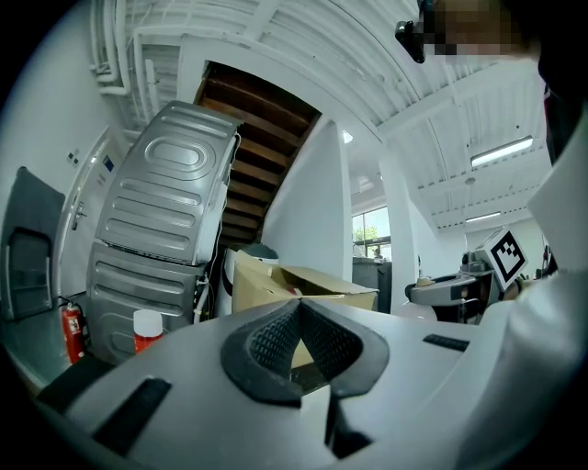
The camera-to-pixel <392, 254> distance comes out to 4.4 ft.
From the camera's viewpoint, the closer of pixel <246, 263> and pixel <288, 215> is pixel <246, 263>.
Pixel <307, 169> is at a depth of 5.1 ft.
